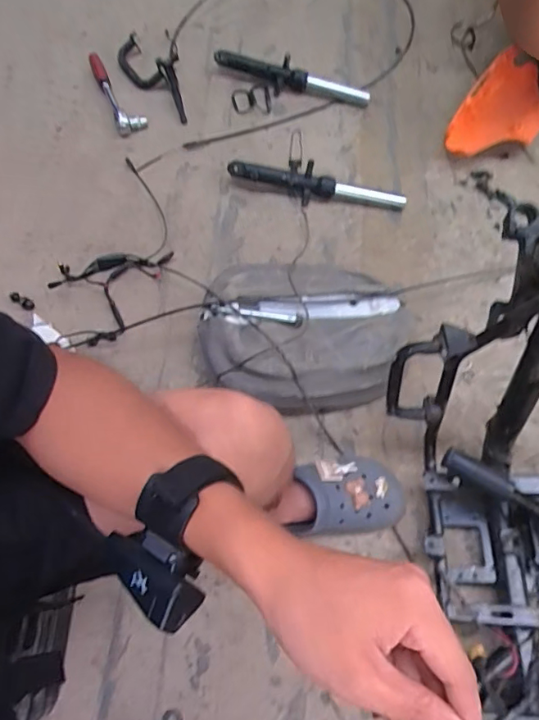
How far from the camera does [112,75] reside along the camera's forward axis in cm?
101.2

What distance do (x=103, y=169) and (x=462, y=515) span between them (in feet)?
2.843

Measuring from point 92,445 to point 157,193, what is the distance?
70.7cm

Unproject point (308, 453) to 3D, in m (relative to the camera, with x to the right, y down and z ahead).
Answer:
(0.063, 0.151, 0.829)

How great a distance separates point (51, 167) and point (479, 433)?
91.4cm

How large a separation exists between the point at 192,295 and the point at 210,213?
21.7 centimetres

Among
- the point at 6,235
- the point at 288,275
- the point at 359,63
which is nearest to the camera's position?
the point at 288,275

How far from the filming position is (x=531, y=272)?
0.617 meters

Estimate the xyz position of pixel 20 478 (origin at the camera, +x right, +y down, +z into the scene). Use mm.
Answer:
(-186, 88, 381)

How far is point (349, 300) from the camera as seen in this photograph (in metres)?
0.847

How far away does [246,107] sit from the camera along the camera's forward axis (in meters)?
1.031

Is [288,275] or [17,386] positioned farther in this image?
[288,275]

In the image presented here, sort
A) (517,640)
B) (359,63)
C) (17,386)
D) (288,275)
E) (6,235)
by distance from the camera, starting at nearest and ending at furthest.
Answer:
(17,386)
(517,640)
(288,275)
(6,235)
(359,63)

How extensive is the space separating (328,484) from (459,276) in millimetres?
454

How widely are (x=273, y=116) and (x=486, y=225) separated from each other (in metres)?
0.470

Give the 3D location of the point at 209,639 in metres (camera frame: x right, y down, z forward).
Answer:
(-0.084, 0.391, 0.717)

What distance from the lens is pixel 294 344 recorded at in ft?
2.595

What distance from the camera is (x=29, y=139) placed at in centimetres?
100.5

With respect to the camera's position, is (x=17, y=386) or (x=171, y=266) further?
(x=171, y=266)

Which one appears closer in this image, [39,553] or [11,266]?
[39,553]

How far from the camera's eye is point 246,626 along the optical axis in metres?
0.719

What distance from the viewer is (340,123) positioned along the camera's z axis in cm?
104.8

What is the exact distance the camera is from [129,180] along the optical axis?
3.145 feet
